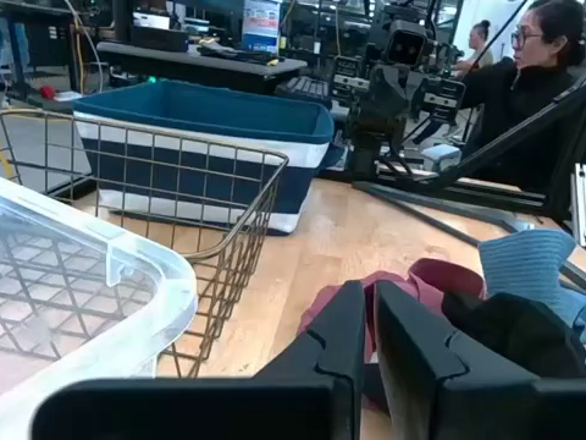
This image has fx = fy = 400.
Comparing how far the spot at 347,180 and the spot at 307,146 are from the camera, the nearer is the spot at 307,146.
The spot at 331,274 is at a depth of 0.432 m.
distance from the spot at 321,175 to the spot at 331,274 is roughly 0.337 m
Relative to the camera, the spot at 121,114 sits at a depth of 0.431 m.
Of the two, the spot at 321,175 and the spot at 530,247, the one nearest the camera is the spot at 530,247.
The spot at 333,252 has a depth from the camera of 0.481 m.
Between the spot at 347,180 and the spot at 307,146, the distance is 0.305 m.
